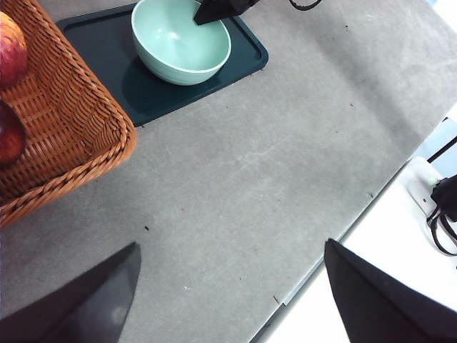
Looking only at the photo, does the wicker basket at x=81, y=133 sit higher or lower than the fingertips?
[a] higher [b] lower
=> a
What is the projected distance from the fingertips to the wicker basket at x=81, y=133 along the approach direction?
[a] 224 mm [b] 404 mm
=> a
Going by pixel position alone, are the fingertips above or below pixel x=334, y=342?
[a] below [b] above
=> b
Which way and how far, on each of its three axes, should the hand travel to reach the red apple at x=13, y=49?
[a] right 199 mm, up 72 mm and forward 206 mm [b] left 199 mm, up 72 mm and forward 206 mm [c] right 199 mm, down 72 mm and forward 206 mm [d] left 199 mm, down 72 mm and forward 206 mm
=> b
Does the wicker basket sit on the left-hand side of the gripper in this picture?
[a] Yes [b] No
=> a
